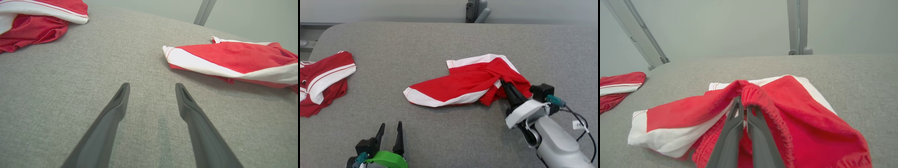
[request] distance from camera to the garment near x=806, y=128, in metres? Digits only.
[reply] 0.145
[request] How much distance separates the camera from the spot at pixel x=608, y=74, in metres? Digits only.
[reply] 0.766
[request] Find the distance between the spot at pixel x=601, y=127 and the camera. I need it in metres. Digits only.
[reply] 0.298
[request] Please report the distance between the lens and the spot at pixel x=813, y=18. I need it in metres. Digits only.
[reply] 0.537
